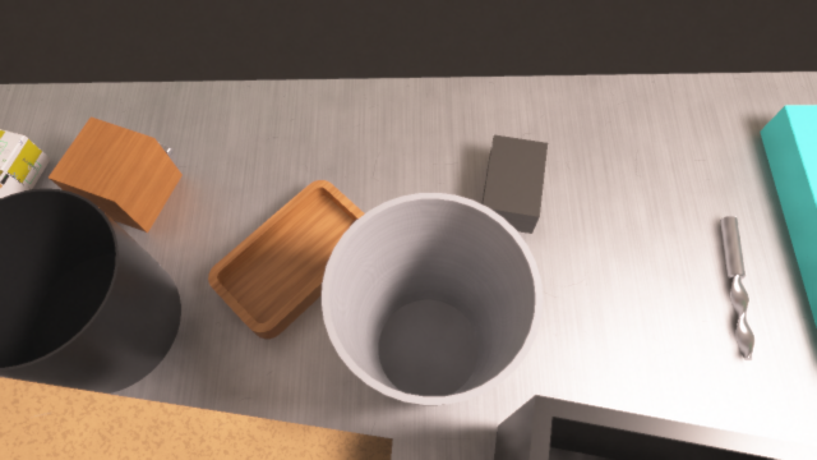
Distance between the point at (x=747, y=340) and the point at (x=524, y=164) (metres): 0.163 meters
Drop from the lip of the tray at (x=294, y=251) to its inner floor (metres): 0.011 meters
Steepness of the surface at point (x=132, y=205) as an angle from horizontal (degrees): 90 deg
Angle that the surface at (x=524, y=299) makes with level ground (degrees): 83 deg
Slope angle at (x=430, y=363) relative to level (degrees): 0 deg
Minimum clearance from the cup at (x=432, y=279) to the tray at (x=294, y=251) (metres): 0.035 meters
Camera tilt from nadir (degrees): 24 deg
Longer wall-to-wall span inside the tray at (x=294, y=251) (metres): 0.085 meters
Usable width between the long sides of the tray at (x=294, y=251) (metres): 0.044 meters
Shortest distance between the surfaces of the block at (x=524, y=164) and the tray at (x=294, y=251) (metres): 0.066 meters
